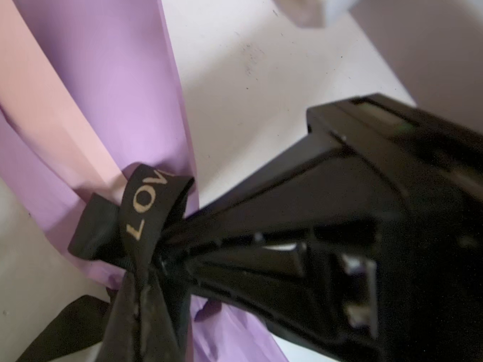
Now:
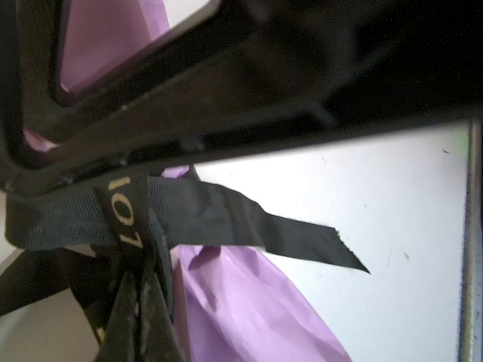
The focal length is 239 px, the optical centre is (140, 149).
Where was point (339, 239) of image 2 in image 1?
hidden
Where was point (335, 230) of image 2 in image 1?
hidden
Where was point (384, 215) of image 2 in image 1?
hidden
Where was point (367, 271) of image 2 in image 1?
hidden
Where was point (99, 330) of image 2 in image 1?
out of view
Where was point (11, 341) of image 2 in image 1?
out of view
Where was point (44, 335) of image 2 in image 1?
out of view
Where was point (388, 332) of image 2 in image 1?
out of view
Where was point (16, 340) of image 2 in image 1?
out of view
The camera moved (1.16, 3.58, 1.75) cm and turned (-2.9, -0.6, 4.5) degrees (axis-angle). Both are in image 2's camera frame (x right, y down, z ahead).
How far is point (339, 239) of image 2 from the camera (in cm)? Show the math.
Match in image 1: hidden, so can't triangulate
Depth ≈ 17.9 cm
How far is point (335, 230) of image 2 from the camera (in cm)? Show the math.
Match in image 1: hidden, so can't triangulate
Depth ≈ 18.0 cm
